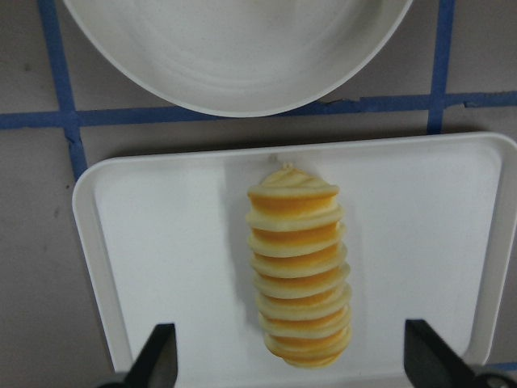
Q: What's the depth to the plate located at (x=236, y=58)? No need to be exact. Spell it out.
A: Twenty-three centimetres
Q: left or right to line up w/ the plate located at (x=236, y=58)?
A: Left
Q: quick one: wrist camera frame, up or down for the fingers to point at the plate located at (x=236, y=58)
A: Up
